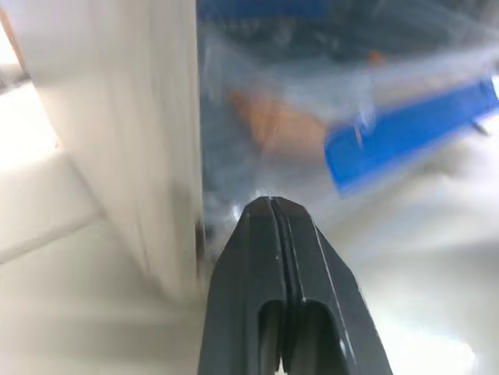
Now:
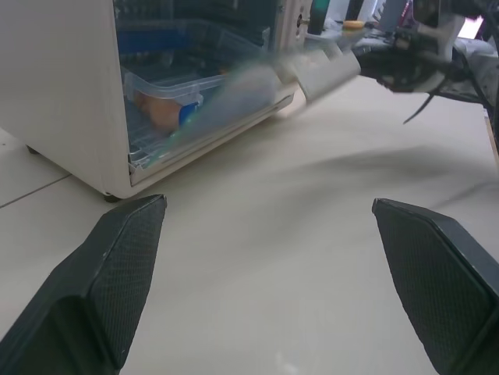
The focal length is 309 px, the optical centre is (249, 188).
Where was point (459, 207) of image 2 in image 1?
out of view
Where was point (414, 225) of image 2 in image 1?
on the gripper
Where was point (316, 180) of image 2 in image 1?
out of view
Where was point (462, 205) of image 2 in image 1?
out of view
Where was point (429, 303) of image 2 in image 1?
on the gripper
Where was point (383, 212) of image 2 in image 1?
on the gripper
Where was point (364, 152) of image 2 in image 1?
out of view
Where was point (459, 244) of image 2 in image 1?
on the gripper
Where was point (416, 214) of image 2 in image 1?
on the gripper
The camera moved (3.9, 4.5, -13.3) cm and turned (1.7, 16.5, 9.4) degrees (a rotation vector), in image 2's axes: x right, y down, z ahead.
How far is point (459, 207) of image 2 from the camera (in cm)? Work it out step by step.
In image 1: out of view, so can't triangulate
Depth ≈ 30.2 cm
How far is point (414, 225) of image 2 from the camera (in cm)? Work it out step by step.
In image 1: it moves with the camera, so can't triangulate
Depth ≈ 7.9 cm
